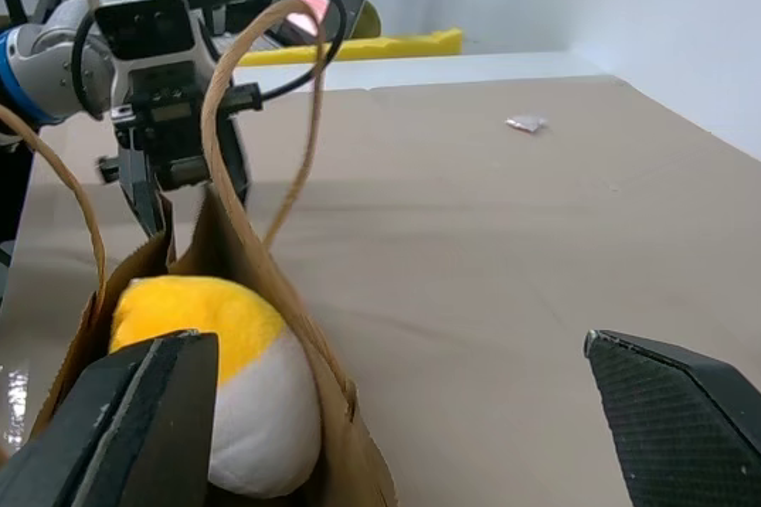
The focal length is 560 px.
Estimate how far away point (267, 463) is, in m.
0.232
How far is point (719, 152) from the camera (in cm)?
61.9
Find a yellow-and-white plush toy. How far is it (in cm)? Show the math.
Pixel: (265, 452)
Edge pixels: (154, 278), (307, 479)
Apparent span = sqrt((307 - 154)**2 + (479 - 278)**2) = 253 px
Actual span ~ 11.1 cm
Depth = focal length * actual span / apparent span = 560 * 11.1 / 253 = 24.6 cm
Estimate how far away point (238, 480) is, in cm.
23.4
